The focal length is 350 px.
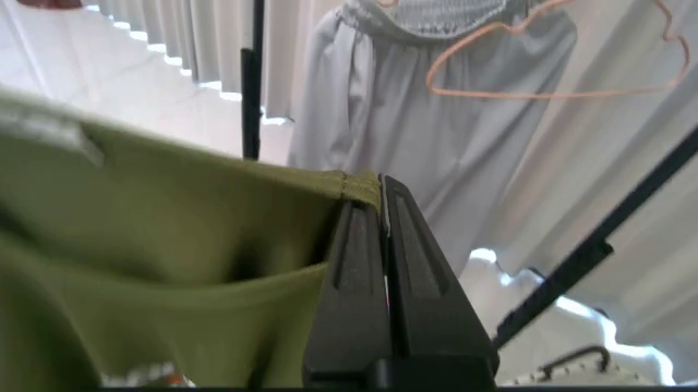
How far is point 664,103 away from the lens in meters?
0.844

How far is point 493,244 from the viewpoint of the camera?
1344 mm

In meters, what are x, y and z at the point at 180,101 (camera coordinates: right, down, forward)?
(-0.855, -0.479, 1.804)

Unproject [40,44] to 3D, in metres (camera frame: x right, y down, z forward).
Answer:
(-1.741, -0.857, 1.978)

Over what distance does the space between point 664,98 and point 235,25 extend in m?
1.596

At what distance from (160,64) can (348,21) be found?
200.6 cm

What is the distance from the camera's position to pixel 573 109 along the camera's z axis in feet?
3.184

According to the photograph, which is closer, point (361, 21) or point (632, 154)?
point (361, 21)

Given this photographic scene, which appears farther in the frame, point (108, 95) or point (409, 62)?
point (108, 95)

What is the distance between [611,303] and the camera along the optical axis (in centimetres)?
122.8

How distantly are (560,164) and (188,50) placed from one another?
1.847 metres

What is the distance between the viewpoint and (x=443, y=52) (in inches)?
18.48

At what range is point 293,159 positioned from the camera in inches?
21.35

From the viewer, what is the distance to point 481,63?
50.8cm

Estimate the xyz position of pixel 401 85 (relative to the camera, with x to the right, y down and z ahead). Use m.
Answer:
(0.077, -0.151, 0.487)

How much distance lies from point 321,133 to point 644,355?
140.7 cm

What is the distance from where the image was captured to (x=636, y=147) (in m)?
0.932

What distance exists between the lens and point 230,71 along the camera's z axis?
1802mm

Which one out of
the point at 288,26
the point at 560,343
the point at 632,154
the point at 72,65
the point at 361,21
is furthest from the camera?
the point at 72,65

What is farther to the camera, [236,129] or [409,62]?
[236,129]

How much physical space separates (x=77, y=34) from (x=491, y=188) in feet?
8.461

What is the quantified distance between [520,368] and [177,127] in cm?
170.2

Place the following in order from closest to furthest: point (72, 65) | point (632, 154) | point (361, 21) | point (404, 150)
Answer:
point (361, 21) → point (404, 150) → point (632, 154) → point (72, 65)
